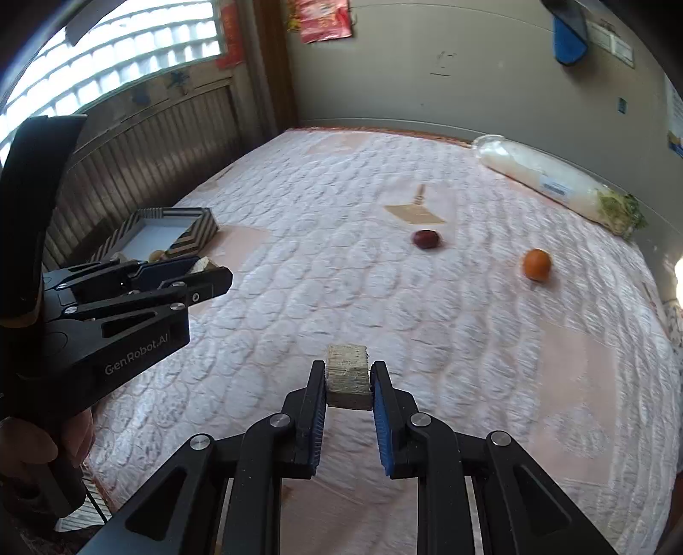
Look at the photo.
How far back from pixel (356, 523) is pixel (367, 261) along the optical axis?
13.2 cm
How far back from pixel (290, 454) is pixel (279, 396) along the optical axis?
10.7 cm
How far back from pixel (389, 321) is pixel (452, 226) along the optical axis?
7.0 cm
